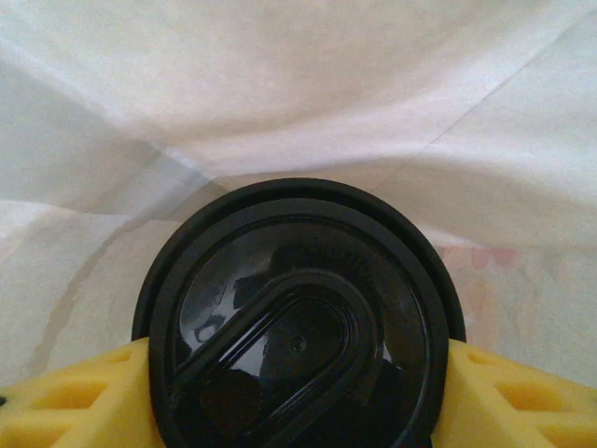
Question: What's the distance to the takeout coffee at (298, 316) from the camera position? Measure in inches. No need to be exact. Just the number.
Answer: 3

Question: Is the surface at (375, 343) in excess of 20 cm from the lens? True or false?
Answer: False

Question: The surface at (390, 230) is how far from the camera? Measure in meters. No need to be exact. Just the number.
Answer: 0.09

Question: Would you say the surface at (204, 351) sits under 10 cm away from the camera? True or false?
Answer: True

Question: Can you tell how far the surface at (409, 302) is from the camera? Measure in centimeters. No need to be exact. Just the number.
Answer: 8

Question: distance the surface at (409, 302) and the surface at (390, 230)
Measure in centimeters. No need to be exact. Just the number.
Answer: 2

